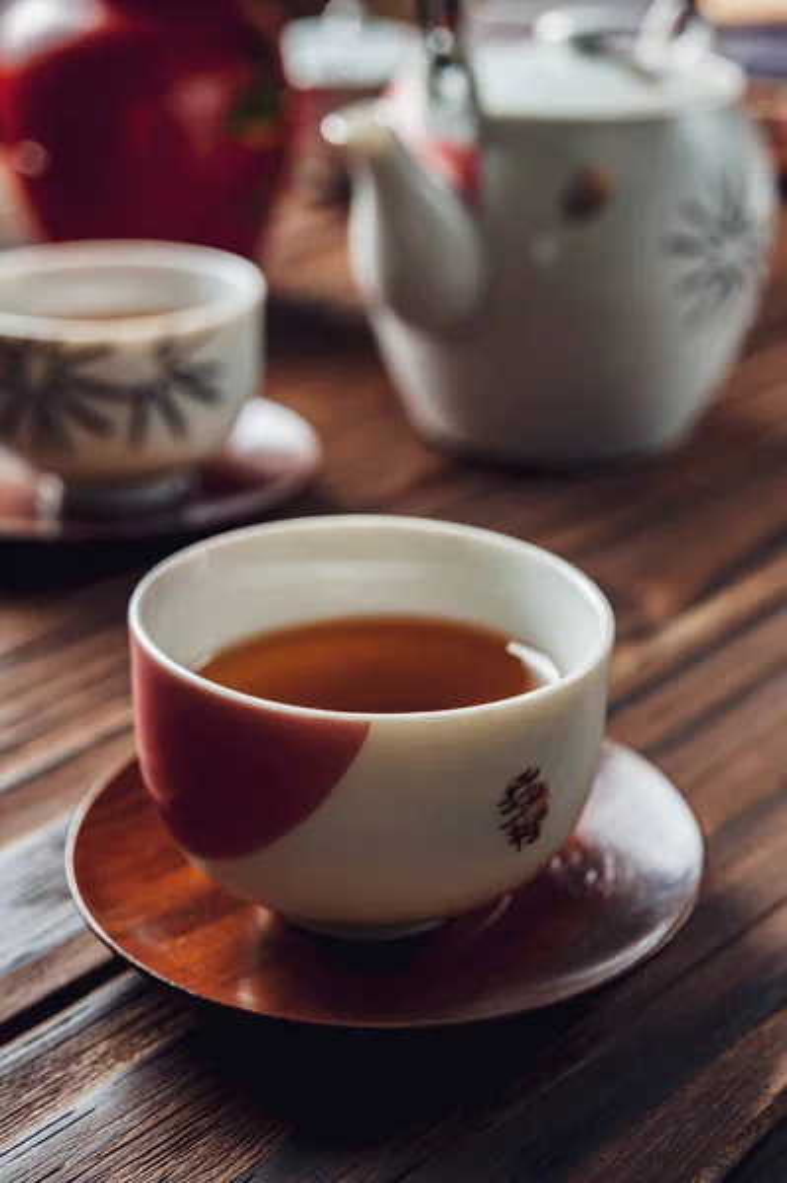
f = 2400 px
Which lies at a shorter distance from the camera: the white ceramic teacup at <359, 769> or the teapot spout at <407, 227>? The closer one is the white ceramic teacup.
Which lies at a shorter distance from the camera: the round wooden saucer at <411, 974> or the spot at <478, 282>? The closer one is the round wooden saucer at <411, 974>.
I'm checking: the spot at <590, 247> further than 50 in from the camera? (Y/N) N
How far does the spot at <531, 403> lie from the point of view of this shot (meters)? I'd estimate 0.668 m.
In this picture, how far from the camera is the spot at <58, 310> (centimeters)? It's 64.9 cm away.
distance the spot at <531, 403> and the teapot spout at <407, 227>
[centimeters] My estimate is 6.8 cm.
